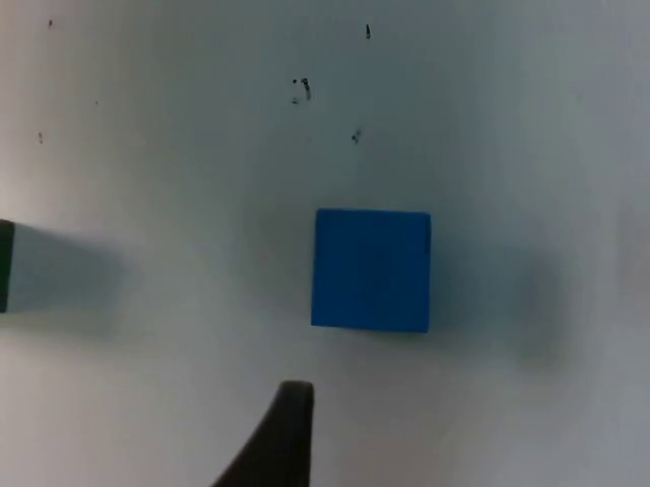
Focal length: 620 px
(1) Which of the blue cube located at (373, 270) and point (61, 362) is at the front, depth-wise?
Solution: the blue cube located at (373, 270)
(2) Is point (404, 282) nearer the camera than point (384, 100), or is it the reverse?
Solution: point (404, 282)
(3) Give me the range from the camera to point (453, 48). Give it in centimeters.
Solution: 31.6 centimetres
